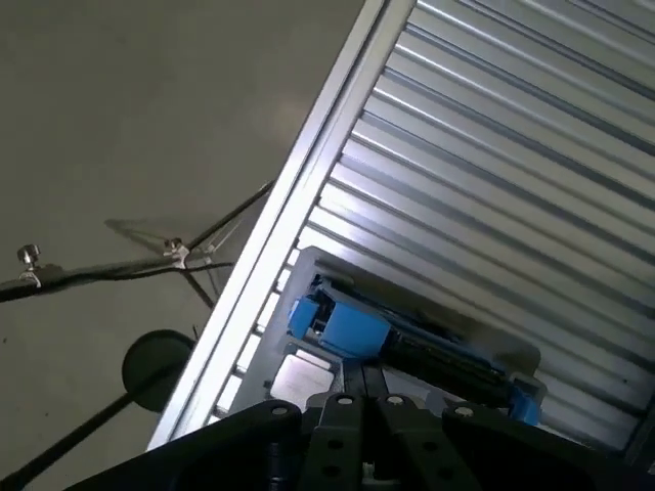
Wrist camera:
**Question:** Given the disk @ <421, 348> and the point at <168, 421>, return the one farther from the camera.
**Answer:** The point at <168, 421>.

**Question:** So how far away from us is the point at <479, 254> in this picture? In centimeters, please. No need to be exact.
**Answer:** Around 33 centimeters.

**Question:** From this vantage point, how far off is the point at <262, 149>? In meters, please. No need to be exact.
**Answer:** That's 1.13 meters.

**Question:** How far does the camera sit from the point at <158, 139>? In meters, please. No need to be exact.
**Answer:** 1.13 meters from the camera.

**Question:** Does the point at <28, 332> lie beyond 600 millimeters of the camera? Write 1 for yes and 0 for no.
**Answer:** 1

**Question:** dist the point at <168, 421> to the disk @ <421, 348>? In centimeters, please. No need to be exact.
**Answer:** Straight line: 26 centimeters.

